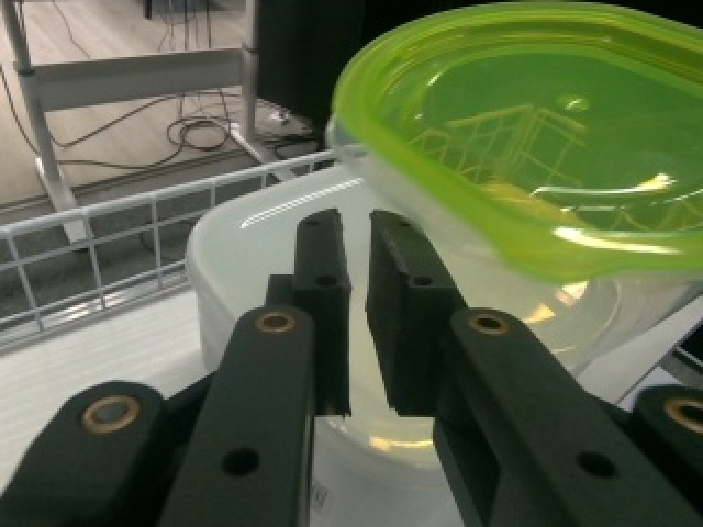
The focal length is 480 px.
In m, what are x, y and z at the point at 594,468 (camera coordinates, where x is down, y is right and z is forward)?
(0.023, 0.027, 0.054)

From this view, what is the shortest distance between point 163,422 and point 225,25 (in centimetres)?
300.1

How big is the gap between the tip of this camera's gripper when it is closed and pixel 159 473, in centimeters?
6.5

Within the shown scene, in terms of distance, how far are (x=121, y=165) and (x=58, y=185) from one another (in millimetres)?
259

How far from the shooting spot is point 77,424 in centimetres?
5.5

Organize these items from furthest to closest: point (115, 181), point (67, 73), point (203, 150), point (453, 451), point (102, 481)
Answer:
point (203, 150), point (115, 181), point (67, 73), point (453, 451), point (102, 481)

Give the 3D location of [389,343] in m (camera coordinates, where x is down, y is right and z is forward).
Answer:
(0.016, 0.007, 0.096)

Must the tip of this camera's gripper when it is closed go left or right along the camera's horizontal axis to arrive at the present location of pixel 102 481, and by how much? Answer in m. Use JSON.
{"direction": "left", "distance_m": 0.029}

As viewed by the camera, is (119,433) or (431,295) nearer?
(119,433)

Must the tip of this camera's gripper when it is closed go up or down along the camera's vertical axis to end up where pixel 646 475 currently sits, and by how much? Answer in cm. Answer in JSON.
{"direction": "down", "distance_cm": 2.0}

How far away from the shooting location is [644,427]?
61 millimetres

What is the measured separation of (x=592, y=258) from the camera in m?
0.097

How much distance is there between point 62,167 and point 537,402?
1.924m

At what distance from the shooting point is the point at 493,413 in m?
0.062

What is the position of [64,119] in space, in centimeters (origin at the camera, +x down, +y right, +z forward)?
(-58.4, -116.3, 185.5)

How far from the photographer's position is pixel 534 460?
0.173ft

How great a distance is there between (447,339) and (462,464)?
0.75 inches

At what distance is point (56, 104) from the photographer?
4.552 feet

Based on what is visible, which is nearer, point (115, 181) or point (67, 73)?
point (67, 73)

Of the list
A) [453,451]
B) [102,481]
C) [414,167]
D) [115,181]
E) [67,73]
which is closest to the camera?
[102,481]

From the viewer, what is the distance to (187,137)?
1929mm

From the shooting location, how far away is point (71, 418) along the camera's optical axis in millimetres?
56

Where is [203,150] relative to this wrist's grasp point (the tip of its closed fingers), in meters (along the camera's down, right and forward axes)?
(-0.458, -0.603, 1.776)

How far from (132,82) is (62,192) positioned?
42.1 cm

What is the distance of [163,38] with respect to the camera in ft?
7.907

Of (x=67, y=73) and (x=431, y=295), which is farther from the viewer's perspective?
(x=67, y=73)

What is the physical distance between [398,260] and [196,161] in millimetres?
1864
